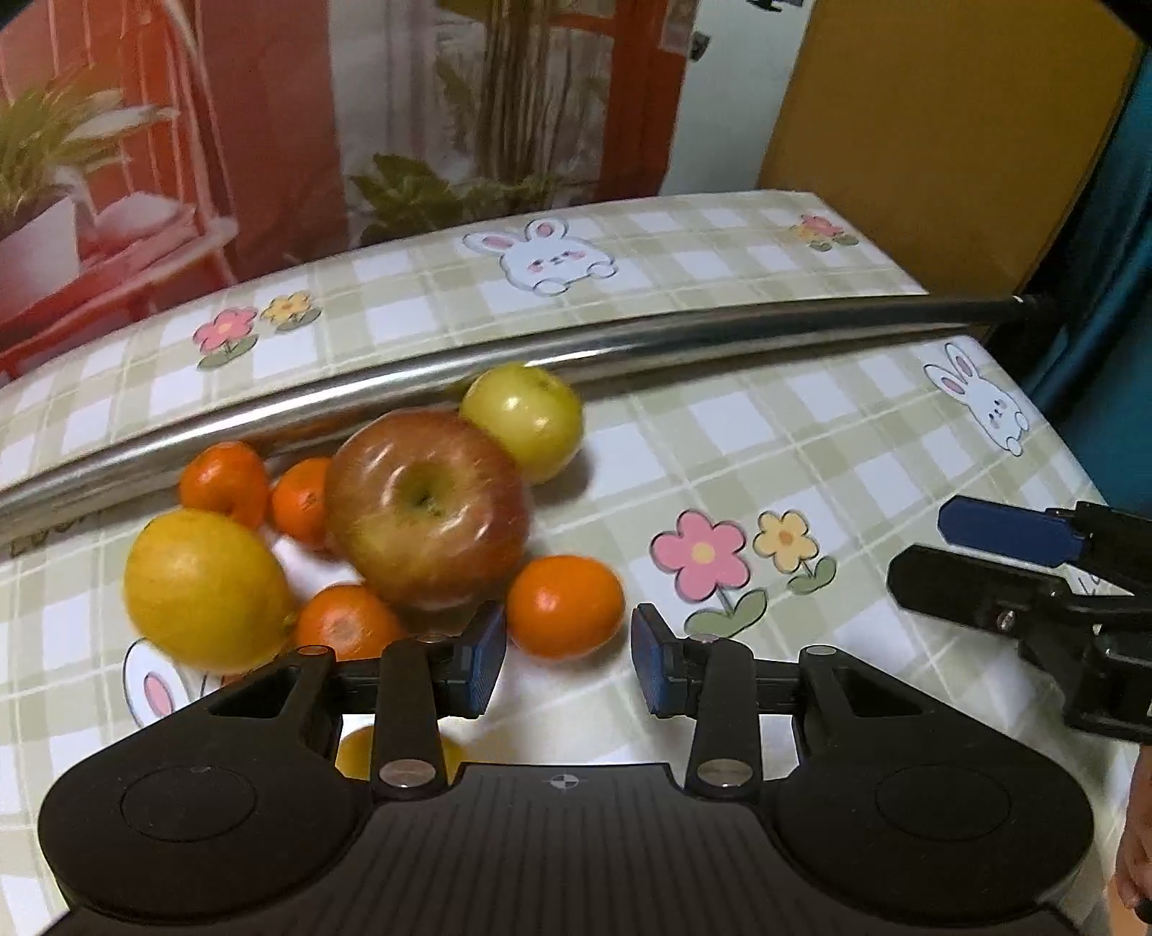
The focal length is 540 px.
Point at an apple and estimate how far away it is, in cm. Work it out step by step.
Position in the image: (425, 502)
Edge pixels: (361, 429), (494, 585)
Size in the image = sqrt((494 - 361)^2 + (585 - 429)^2) = 205 px
True size: about 6.1 cm
Depth = focal length * true size / size in the image = 540 * 6.1 / 205 = 16.1 cm
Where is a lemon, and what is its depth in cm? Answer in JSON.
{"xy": [206, 590], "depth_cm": 13.2}
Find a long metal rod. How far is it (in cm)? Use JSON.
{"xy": [330, 407], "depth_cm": 20.1}
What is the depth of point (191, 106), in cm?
27.8
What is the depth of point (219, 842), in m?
0.039
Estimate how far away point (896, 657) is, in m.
0.191
